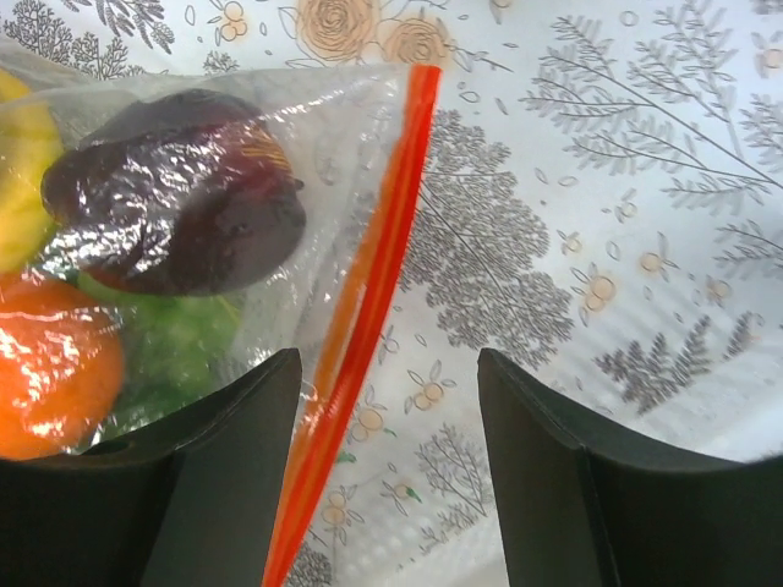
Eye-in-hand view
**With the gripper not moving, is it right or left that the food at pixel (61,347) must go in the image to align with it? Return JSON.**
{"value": "right"}

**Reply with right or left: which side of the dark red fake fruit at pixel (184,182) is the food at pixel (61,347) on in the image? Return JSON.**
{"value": "left"}

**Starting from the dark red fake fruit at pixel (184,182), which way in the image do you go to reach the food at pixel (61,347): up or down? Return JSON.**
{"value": "down"}

